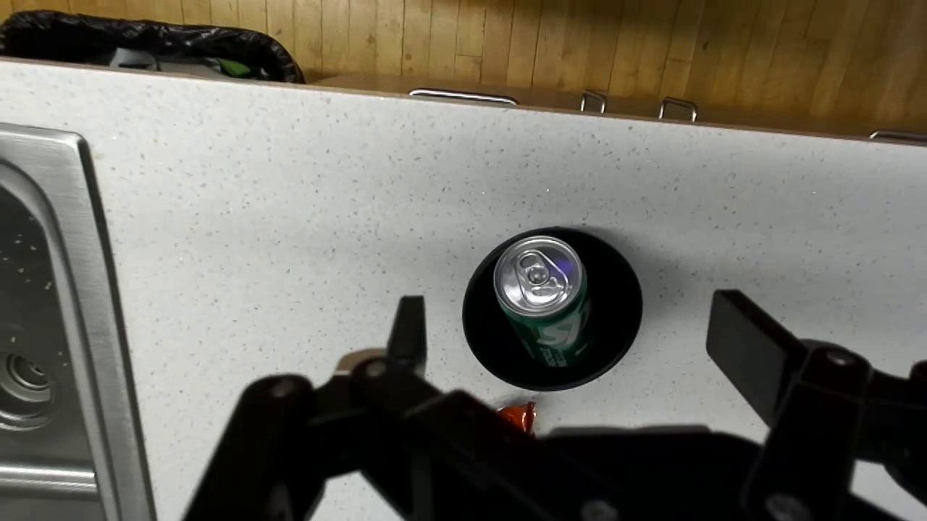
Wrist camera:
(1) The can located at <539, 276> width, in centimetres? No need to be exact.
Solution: 5 centimetres wide.
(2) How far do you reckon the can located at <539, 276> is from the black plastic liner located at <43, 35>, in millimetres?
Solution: Close to 759 millimetres.
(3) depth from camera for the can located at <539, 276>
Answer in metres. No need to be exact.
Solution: 0.32 metres.
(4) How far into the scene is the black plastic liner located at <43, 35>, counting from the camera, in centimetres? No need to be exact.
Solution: Roughly 69 centimetres.
